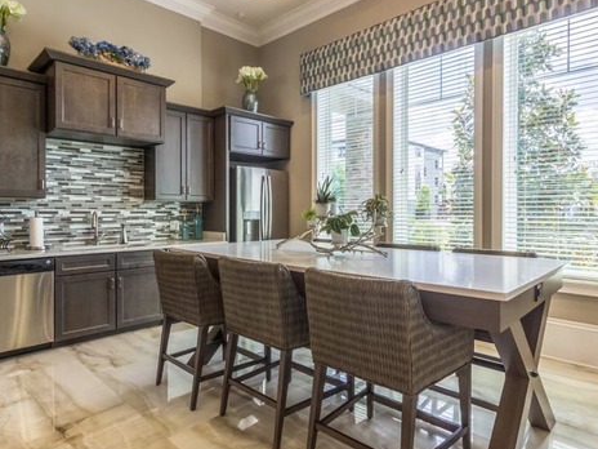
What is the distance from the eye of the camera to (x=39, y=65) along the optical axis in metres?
3.42

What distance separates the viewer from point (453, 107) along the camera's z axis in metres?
3.62

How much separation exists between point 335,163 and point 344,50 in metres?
1.23

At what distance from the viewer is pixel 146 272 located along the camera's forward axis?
391 centimetres

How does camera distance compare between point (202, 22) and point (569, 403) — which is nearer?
point (569, 403)

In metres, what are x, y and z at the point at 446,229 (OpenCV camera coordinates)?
(1.36, 0.04, 3.67)

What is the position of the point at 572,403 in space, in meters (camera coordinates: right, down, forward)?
(1.64, 1.06, 2.40)

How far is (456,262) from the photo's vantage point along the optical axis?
2.11 metres

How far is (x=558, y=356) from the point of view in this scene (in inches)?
121

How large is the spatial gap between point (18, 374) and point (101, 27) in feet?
10.6

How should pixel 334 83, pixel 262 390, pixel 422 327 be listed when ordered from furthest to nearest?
1. pixel 334 83
2. pixel 262 390
3. pixel 422 327

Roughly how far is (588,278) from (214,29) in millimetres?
4763

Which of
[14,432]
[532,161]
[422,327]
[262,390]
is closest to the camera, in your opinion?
[422,327]

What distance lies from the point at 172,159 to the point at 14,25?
173cm

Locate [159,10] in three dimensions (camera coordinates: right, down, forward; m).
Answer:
(-1.56, -2.39, 4.43)

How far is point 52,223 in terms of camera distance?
3791 mm

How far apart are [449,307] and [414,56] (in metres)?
2.95

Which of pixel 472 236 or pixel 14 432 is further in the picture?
pixel 472 236

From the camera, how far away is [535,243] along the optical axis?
10.5 feet

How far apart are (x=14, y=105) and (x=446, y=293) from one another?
3601 mm

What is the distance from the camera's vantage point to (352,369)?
65.4 inches

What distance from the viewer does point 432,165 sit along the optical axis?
3784mm
